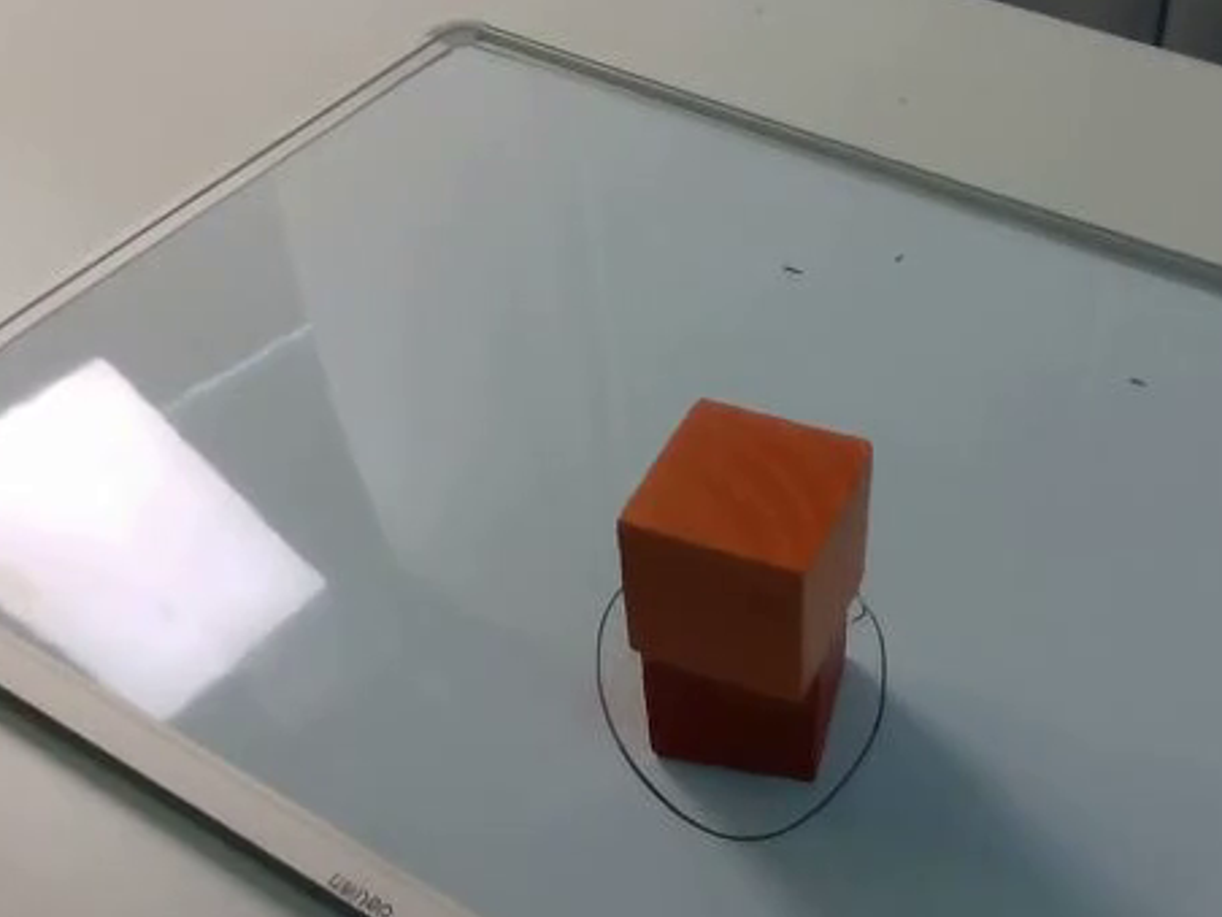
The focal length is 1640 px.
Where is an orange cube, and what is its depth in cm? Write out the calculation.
Pixel: (744, 526)
Endpoints: (707, 678), (774, 416)
Apparent size = sqrt((774 - 707)^2 + (678 - 416)^2) = 270 px
Real size ≈ 6.9 cm
Distance from the camera = focal length * real size / apparent size = 1640 * 6.9 / 270 = 41.9 cm
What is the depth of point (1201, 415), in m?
0.567
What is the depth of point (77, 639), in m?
0.524
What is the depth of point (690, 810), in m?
0.465
